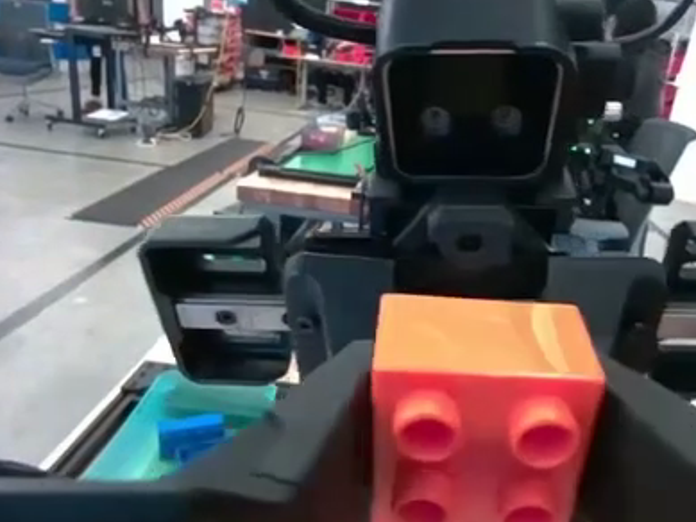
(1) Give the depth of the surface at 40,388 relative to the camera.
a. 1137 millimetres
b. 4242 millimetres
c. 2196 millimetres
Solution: c
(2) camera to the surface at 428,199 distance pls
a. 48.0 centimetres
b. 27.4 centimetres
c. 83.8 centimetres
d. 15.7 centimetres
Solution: d
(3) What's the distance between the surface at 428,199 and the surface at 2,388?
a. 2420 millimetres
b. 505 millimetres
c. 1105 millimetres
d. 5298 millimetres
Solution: a
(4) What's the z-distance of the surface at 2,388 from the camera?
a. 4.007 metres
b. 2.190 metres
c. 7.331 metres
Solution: b
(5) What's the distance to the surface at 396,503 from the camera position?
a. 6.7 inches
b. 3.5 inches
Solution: b
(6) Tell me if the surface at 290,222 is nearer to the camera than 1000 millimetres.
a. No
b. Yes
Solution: a
